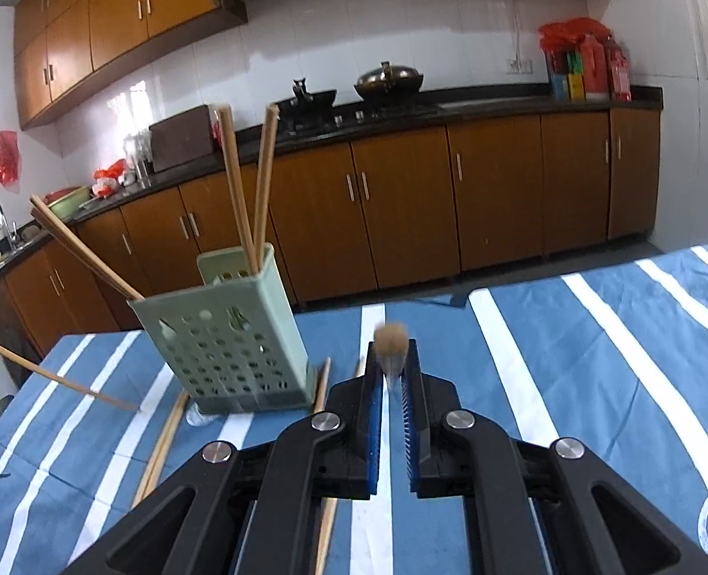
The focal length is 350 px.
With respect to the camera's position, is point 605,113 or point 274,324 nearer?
point 274,324

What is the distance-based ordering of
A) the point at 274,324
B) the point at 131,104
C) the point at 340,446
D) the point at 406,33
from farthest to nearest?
the point at 131,104, the point at 406,33, the point at 274,324, the point at 340,446

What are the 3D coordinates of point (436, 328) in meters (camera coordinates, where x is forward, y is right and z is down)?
(0.376, 0.089, 0.045)

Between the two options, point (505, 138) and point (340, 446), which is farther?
point (505, 138)

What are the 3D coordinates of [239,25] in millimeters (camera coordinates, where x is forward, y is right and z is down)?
(1447, -671, -1383)

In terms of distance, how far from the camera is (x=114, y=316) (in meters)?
1.695

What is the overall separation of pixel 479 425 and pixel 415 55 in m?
1.933

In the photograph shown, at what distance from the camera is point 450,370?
31.8cm

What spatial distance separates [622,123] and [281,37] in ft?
5.767

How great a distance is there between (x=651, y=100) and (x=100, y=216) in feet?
9.135

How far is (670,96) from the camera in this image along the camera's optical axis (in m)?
0.961

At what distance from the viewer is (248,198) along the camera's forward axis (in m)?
1.366

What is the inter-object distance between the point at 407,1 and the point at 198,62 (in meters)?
1.192

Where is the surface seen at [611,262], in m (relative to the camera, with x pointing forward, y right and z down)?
(1.393, 1.256, -0.102)

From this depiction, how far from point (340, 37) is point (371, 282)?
127.7 centimetres

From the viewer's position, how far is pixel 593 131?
3.827ft

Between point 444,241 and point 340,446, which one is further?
point 444,241

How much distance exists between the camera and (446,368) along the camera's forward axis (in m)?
0.320

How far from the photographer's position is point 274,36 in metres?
1.490

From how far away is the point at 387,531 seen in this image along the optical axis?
19.6 cm

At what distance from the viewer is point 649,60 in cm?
99.0

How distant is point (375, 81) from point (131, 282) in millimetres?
1533

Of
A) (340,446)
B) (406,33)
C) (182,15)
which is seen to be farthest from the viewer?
(406,33)
